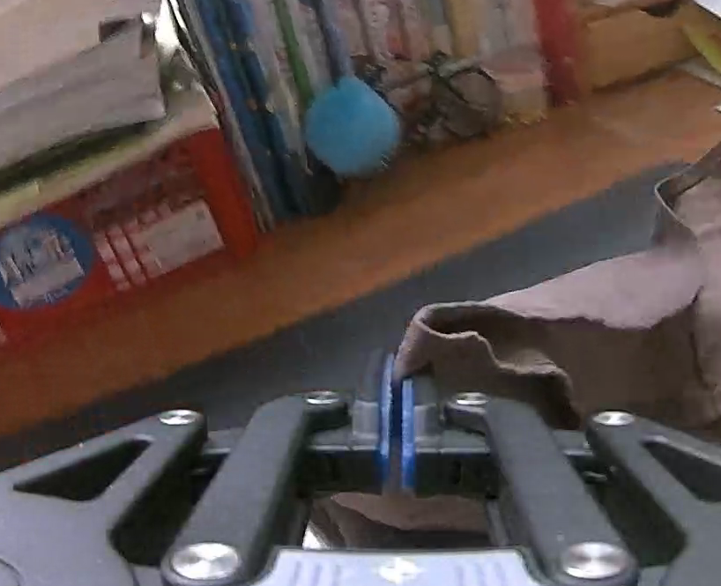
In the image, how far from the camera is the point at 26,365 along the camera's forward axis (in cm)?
48.8

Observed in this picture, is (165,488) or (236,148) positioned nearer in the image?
(165,488)

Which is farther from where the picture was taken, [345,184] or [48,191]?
[345,184]

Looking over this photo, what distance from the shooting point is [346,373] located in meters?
0.405

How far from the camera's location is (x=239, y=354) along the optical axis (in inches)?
17.46

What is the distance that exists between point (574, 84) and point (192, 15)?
38.6 centimetres

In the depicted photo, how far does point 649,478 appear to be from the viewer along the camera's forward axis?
76 mm

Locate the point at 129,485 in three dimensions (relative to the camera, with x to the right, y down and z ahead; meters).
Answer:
(-0.028, 0.024, 0.076)

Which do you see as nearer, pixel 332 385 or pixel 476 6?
pixel 332 385

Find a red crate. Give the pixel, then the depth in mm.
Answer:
(48, 257), 491 mm

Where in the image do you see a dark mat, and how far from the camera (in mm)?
[312,336], 442 mm

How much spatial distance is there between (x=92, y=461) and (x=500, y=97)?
58.8 centimetres

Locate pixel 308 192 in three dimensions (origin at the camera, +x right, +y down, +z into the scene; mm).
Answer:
(-44, -85, 562)

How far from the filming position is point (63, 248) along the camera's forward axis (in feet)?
1.613

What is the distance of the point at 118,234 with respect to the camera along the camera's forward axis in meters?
0.503

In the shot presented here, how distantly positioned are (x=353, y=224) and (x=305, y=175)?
6.0 cm

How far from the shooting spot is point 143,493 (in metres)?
0.075

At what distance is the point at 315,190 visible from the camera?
56.2cm

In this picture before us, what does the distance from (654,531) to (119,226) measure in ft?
1.619
